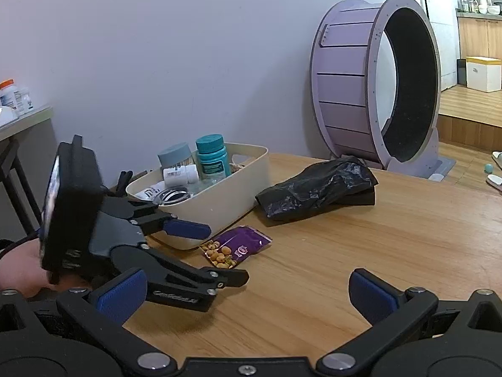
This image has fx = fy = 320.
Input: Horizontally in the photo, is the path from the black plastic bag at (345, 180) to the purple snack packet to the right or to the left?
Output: Left
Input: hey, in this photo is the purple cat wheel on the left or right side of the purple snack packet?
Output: Right
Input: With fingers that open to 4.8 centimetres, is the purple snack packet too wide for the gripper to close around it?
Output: Yes
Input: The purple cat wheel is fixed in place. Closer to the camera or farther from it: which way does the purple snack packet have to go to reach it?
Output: Farther
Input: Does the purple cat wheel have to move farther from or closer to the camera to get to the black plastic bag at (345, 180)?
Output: Closer
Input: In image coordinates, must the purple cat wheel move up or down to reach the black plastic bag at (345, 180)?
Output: Down
